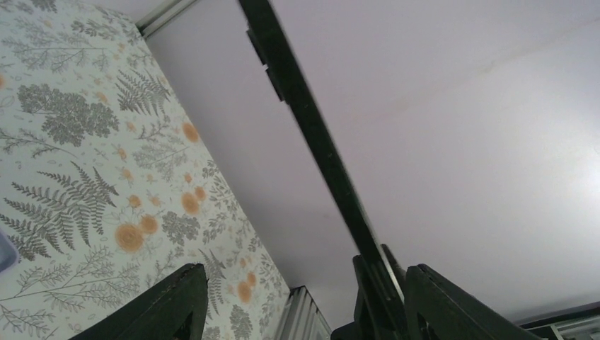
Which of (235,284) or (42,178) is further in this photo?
(235,284)

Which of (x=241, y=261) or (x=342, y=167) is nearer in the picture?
(x=342, y=167)

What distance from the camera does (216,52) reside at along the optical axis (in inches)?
26.63

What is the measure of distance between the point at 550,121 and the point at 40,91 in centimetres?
84.9

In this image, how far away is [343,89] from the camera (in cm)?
65.2

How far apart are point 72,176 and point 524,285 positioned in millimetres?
896

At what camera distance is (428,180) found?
67.2 cm

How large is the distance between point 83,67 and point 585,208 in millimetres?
966

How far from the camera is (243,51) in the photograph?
66.6cm

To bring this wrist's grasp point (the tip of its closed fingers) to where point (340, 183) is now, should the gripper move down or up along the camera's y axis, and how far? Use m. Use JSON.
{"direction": "up", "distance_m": 0.030}

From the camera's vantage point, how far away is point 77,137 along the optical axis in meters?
0.41

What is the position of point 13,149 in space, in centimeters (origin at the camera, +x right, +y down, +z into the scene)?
(-31.5, -2.1, 33.1)

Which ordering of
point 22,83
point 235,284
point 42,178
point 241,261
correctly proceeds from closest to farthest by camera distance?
1. point 42,178
2. point 22,83
3. point 235,284
4. point 241,261

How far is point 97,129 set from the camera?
0.44m

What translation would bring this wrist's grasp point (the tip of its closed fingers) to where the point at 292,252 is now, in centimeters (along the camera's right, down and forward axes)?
(-2.4, 17.8, 68.5)

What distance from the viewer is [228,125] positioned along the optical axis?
0.72 m

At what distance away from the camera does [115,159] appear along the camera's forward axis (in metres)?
0.45

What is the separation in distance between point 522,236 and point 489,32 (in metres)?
0.44

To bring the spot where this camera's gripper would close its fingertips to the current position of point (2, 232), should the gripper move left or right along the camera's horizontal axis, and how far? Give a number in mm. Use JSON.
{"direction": "left", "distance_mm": 291}

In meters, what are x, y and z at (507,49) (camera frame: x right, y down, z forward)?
(0.392, -0.226, 0.576)

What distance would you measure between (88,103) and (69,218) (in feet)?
0.60

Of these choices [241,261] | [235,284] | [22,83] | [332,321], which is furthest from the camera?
[332,321]

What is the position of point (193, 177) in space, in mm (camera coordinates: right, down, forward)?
(-209, 16, 593)

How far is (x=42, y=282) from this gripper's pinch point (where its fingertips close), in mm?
344

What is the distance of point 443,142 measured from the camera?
2.115ft

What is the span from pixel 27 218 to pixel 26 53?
0.23 m

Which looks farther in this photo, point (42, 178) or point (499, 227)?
point (499, 227)
